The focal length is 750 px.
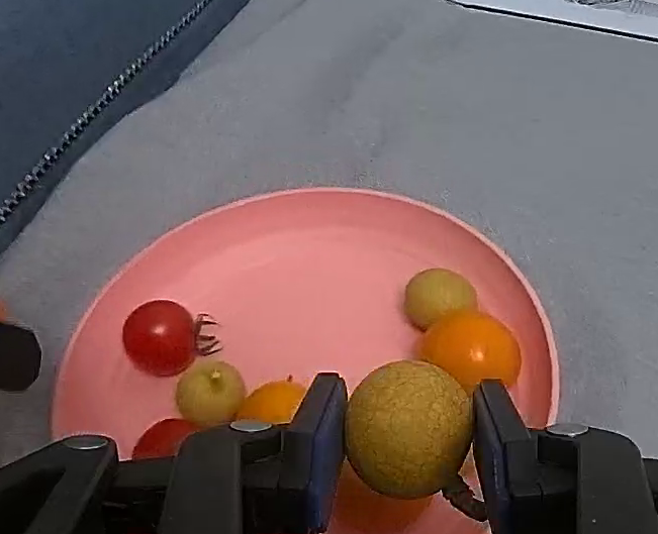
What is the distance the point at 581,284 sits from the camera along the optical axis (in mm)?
324

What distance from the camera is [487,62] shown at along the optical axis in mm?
440

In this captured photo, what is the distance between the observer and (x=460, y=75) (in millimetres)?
433

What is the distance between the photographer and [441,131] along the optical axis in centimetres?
40.4

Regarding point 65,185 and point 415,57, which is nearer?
point 65,185

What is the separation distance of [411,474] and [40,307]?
0.258 metres

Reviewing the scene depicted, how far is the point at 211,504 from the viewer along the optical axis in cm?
8.1

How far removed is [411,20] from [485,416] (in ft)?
1.314

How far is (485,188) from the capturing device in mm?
373

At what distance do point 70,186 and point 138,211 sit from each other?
0.042m

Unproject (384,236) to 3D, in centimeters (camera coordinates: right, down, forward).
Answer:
(2.5, -1.4, 34.0)

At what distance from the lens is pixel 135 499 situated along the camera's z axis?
0.303 ft

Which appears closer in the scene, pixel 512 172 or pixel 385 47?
pixel 512 172

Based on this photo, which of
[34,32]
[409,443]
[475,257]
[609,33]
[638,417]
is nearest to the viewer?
[409,443]

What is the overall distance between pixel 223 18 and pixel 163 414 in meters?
0.311

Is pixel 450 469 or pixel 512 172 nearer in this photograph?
pixel 450 469

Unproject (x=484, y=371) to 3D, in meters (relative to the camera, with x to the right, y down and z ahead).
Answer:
(0.056, 0.038, 0.268)

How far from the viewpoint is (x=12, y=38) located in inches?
13.68

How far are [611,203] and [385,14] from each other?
0.692ft

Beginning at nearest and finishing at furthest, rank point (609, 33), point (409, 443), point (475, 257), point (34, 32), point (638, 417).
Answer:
point (409, 443)
point (638, 417)
point (475, 257)
point (34, 32)
point (609, 33)

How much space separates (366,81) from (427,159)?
7.6cm

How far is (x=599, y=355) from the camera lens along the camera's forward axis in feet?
0.972

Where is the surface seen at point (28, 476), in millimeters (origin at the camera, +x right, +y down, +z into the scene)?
(-37, 26, 86)
